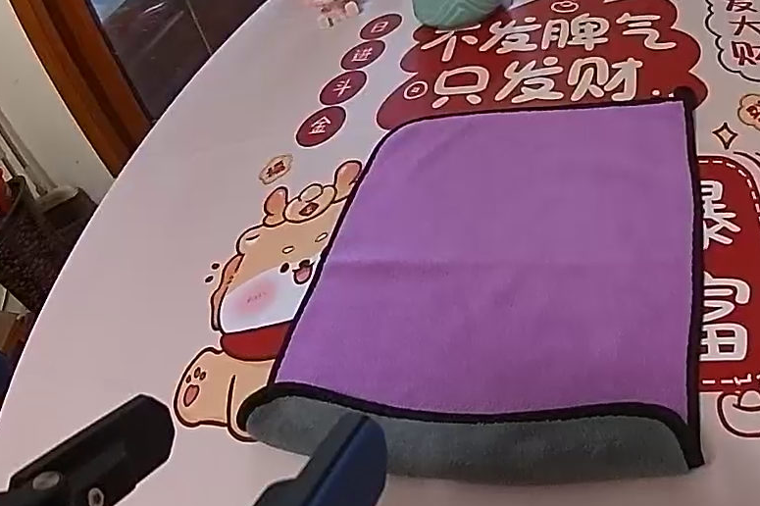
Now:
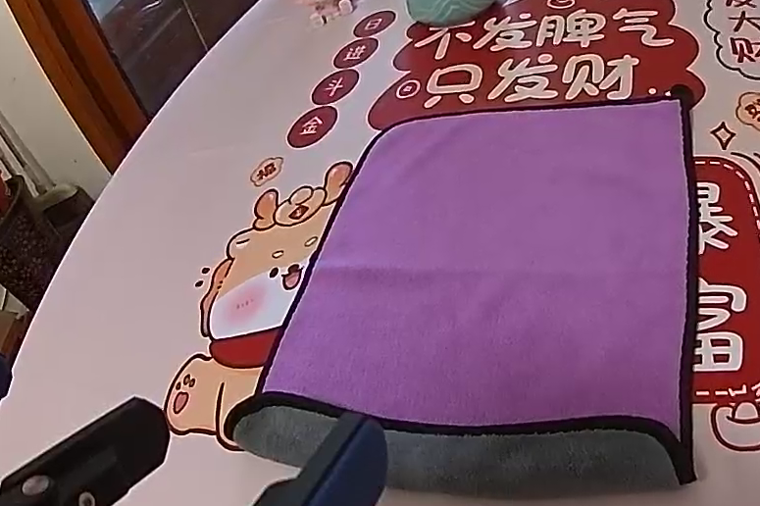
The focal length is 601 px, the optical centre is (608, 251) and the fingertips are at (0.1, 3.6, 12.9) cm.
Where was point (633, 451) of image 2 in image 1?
[644, 434]
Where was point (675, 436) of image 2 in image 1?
[683, 422]
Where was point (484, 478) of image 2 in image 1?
[499, 462]
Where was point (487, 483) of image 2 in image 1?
[502, 468]
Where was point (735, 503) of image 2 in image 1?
[742, 489]
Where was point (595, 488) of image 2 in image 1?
[607, 473]
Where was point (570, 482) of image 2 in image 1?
[583, 466]
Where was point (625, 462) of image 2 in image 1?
[637, 445]
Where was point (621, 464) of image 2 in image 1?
[633, 447]
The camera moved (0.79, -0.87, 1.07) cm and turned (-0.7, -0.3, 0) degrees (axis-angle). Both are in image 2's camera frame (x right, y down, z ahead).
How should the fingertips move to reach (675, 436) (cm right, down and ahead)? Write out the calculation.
Same point in image 1: (683, 422)
Lens distortion: small
Without the rotation = (683, 422) rotated by (0.7, 0.3, 0) degrees = (686, 414)
Parallax in y = 414 - 436 = -22 px
Pixels from centre = 414 - 251 = 163 px
Depth = (focal length * move down - pixels from centre * move ahead) / parallax = (601 * (-0.87) - 163 * 1.07) / (-22) = (-522.87 - 174.41) / (-22) = -697.28 / (-22) = 31.7 cm
Right of the camera ≈ 3.6 cm
Down from the camera ≈ 10.2 cm
Offset = (right, down, depth) - fingertips = (3.6, 10.2, 31.7) - (0.1, 3.6, 12.9) = (3.5, 6.6, 18.8) cm
Would closing now pinch that exact spot? no
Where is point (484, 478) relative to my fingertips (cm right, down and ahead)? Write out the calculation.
Same point in image 1: (499, 462)
Lens distortion: too large to triangulate
Depth by eye ≈ 31.3 cm
Right of the camera ≈ -6.9 cm
Down from the camera ≈ 12.6 cm
Offset = (right, down, depth) - fingertips = (-6.9, 12.6, 31.3) - (0.1, 3.6, 12.9) = (-7.0, 9.0, 18.4) cm
Would closing now pinch that exact spot? no
